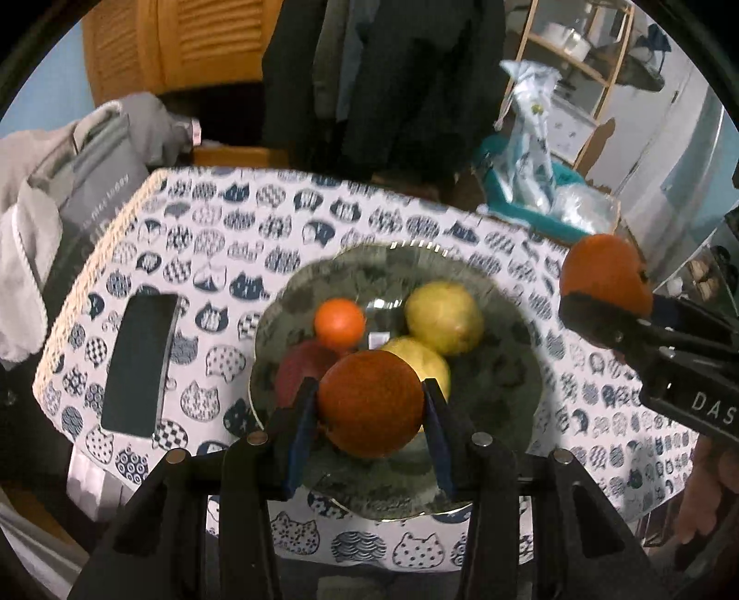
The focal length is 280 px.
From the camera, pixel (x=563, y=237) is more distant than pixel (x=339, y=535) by 313 mm.
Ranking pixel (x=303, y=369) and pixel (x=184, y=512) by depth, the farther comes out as pixel (x=303, y=369).
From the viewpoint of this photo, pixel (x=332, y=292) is 301 mm away.
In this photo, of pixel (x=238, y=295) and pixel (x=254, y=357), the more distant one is pixel (x=238, y=295).
